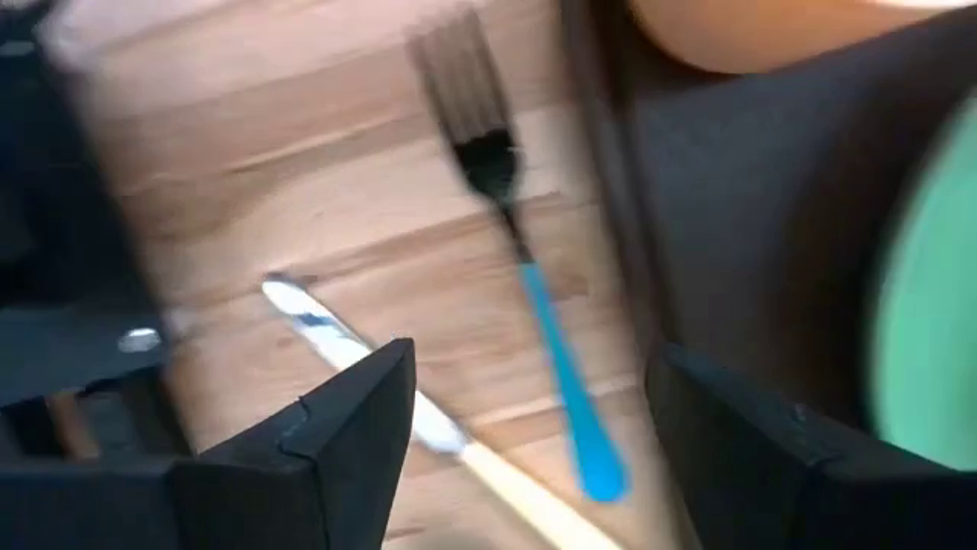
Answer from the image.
Moving the teal handle at [602, 472] toward the fork at [449, 51]: is that a move to the left or to the right in this view?

Left.

camera frame: the location of the cream-handled knife at [565, 527] relative to the fork at [449, 51], as left/right, up/down, forward/back distances? I need it in millimetres.

48 mm to the right / 192 mm down / 33 mm forward.

The fork at [449, 51] stays where it is. Does the teal handle at [602, 472] need to move up or down in the image to get there?

Up.

Suppose the gripper extends 100 mm forward. Do the fingertips end up beyond the point level with the teal handle at [602, 472]? Answer yes or no.

Yes.

